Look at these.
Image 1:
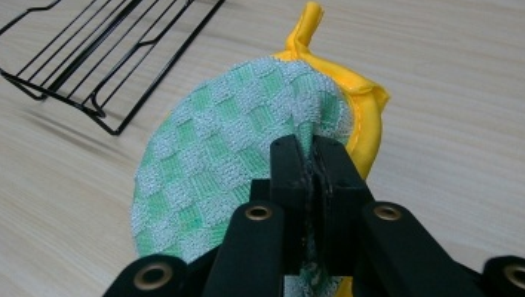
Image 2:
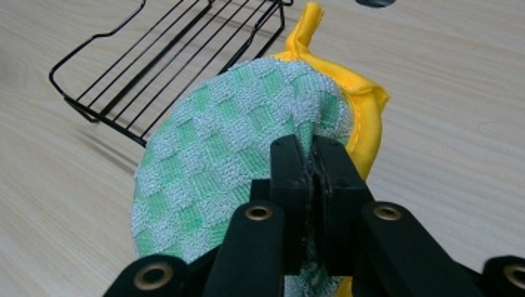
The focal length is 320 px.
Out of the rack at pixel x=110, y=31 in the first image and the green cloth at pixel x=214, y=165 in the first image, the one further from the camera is the rack.
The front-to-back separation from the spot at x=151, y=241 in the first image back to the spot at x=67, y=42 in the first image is 0.233 m.
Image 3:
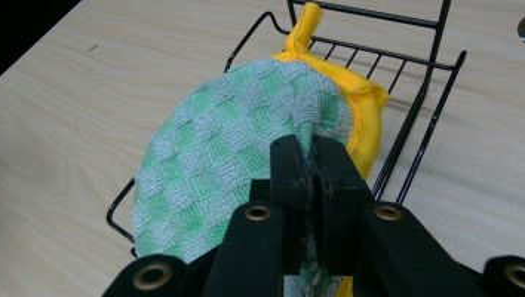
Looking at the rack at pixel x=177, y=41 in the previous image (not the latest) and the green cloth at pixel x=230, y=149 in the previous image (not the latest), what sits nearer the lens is the green cloth.
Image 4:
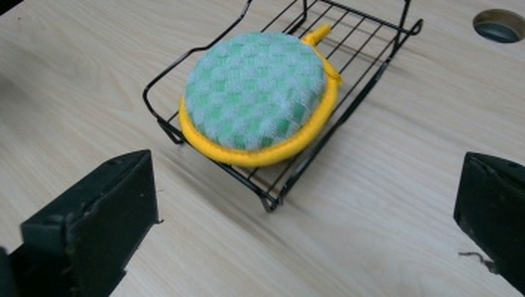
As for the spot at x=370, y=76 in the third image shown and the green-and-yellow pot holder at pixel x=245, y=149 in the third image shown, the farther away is the spot at x=370, y=76 in the third image shown.
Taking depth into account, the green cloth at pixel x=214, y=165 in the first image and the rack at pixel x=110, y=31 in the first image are 0.304 m apart.
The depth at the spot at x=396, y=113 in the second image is 0.271 m.
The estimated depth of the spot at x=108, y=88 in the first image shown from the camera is 0.316 m.
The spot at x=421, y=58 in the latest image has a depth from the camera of 0.300 m.
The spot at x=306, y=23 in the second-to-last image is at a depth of 0.166 m.
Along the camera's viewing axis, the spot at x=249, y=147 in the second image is 0.126 m out.
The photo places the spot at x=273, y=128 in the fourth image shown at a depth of 0.212 m.
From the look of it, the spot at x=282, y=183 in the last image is 0.261 m from the camera.
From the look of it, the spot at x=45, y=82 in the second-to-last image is 0.388 m from the camera.
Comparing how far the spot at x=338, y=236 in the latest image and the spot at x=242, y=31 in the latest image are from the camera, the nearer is the spot at x=338, y=236 in the latest image.
